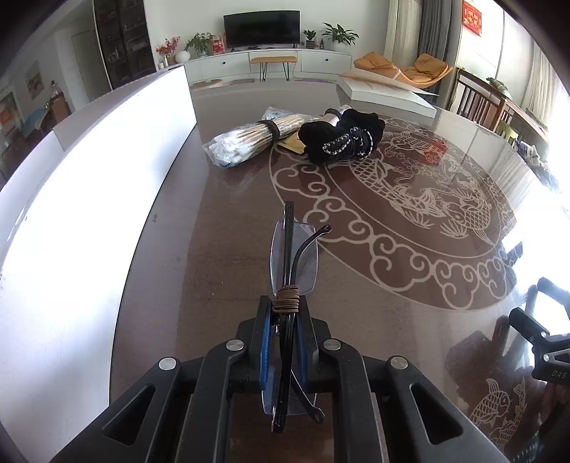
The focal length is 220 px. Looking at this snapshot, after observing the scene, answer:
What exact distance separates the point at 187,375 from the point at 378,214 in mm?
179

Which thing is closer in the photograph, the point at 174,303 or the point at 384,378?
the point at 384,378

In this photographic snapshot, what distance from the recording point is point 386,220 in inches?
6.71

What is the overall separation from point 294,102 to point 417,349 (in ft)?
1.263

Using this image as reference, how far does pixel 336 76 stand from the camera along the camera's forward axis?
2.007m

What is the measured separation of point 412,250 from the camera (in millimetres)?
153

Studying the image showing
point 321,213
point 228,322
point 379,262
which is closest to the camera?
point 228,322

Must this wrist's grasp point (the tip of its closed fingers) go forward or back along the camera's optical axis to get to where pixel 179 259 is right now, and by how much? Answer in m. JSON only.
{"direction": "forward", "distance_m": 0.023}

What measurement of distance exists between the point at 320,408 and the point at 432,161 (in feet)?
1.006

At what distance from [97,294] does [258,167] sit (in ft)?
0.599

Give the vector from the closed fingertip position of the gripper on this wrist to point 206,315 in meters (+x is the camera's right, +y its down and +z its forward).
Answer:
(-0.047, 0.009, 0.000)

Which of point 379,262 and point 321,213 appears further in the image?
point 321,213

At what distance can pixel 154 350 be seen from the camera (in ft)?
0.380

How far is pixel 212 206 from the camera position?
0.597ft

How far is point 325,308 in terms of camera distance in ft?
0.434

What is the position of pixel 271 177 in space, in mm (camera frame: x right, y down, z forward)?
(-7, -66, 201)

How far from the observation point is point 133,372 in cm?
10.6

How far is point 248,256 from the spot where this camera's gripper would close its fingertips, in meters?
0.043

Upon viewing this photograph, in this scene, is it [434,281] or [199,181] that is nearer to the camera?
[434,281]

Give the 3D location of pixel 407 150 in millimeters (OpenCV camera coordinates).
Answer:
(174, -132, 239)

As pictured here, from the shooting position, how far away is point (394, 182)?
7.81 inches

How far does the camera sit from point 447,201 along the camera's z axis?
0.187 metres

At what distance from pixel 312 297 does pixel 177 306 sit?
0.296 feet

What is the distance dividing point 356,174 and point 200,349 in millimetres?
204

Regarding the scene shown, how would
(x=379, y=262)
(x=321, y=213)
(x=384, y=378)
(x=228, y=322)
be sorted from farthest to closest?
(x=321, y=213)
(x=379, y=262)
(x=228, y=322)
(x=384, y=378)

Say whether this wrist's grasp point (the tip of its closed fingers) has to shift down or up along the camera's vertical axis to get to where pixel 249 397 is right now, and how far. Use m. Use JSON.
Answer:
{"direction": "down", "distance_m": 0.050}

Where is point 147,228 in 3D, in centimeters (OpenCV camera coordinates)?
(-11.8, -1.7, 17.2)
